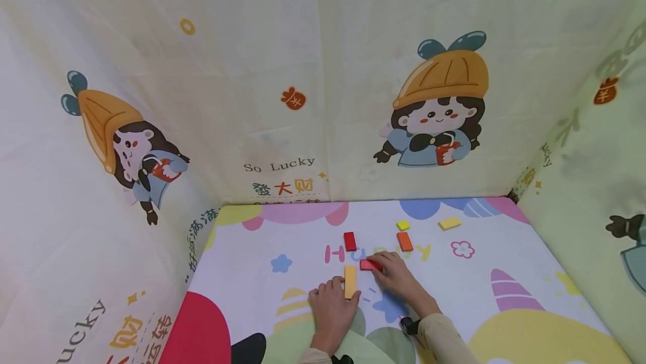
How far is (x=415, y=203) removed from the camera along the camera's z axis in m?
0.784

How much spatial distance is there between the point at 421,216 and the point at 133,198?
76.5cm

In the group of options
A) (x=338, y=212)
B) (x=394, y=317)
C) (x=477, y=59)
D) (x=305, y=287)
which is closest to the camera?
(x=477, y=59)

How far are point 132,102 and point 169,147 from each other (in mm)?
150

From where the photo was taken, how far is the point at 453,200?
30.56 inches

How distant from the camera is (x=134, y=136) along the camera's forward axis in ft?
1.924

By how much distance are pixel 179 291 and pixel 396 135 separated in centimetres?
77.9

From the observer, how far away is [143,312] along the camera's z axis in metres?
0.543

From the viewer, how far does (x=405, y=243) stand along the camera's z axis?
0.673 m

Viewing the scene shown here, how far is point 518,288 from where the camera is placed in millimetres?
577

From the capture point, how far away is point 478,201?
765 mm

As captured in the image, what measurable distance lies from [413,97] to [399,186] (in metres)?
0.319

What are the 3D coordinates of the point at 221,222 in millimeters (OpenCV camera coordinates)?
(-347, 154, 789)

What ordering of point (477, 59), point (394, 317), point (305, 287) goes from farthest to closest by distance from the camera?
1. point (305, 287)
2. point (394, 317)
3. point (477, 59)

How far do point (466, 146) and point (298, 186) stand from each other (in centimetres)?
51.4

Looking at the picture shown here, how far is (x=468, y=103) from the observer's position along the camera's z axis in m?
0.566

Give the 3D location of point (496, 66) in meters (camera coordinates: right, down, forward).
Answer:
(0.366, -0.271, 0.494)

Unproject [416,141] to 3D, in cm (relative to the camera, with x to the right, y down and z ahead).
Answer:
(25.3, -12.4, 64.1)

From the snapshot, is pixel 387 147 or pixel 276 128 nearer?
pixel 276 128

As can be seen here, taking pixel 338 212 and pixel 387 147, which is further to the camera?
pixel 338 212

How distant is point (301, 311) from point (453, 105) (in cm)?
66.8

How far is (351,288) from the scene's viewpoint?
0.595 metres

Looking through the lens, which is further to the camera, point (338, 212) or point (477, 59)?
point (338, 212)
